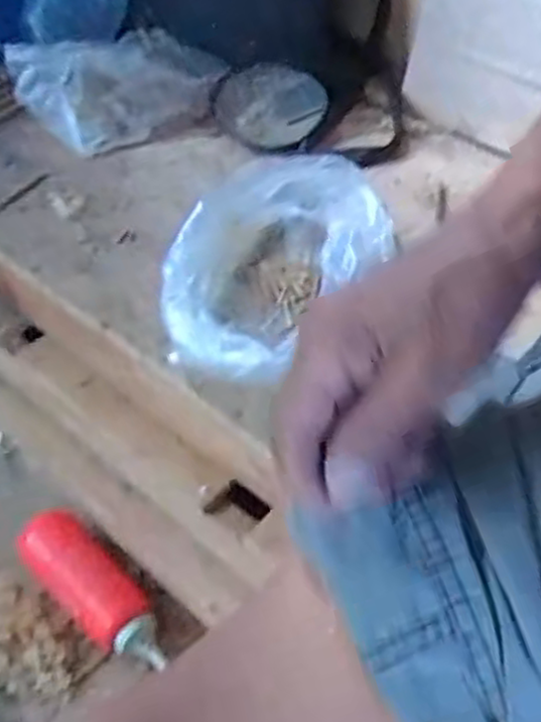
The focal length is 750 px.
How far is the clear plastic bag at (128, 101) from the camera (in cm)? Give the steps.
Endpoints: (15, 97), (226, 71)
True span ~ 18.8 cm
Span in pixels = sqrt((226 - 15)**2 + (97 - 71)**2) = 213 px
Distance from the camera = focal length * true span / span in pixels = 750 * 18.8 / 213 = 66.2 cm
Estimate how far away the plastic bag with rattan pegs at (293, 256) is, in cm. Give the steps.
Endpoints: (356, 165), (174, 362)
True span ~ 17.8 cm
Span in pixels = sqrt((356 - 174)**2 + (362 - 165)**2) = 268 px
Distance from the camera = focal length * true span / span in pixels = 750 * 17.8 / 268 = 49.8 cm
